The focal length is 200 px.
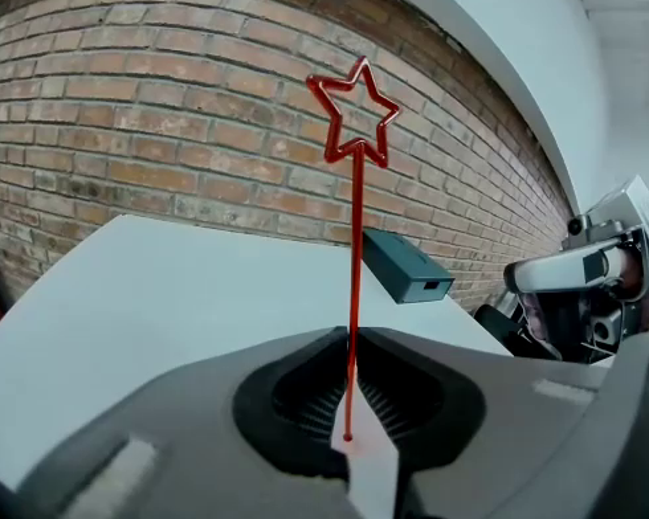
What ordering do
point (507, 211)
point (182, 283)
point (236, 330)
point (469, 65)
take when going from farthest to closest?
point (507, 211) → point (469, 65) → point (182, 283) → point (236, 330)

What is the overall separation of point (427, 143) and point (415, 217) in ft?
0.768

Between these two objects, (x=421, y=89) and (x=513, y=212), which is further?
(x=513, y=212)

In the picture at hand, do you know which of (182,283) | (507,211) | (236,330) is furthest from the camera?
(507,211)

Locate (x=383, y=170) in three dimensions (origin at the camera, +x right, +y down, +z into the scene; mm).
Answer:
(155, -237, 481)

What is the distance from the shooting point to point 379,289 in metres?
0.426

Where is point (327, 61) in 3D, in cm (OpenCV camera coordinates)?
(-0.5, -42.6, 31.2)

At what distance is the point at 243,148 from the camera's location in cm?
37.7

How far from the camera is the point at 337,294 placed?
0.379 meters

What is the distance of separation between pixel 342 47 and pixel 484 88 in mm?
519

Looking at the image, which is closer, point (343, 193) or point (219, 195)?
point (219, 195)

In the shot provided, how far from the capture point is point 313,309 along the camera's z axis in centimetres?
32.9

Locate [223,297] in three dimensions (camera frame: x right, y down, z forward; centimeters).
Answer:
(-15.3, 5.9, 29.2)

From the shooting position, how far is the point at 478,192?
2.022 feet

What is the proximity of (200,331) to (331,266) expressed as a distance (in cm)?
29.6

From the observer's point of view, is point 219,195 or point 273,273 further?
point 219,195

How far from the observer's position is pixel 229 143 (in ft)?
1.195

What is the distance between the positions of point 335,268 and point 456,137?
55.5 centimetres

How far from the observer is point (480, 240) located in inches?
30.13

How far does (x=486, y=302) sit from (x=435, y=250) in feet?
2.985

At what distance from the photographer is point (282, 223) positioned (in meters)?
0.489

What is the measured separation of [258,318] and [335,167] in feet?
1.206

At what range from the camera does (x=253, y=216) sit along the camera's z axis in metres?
0.461
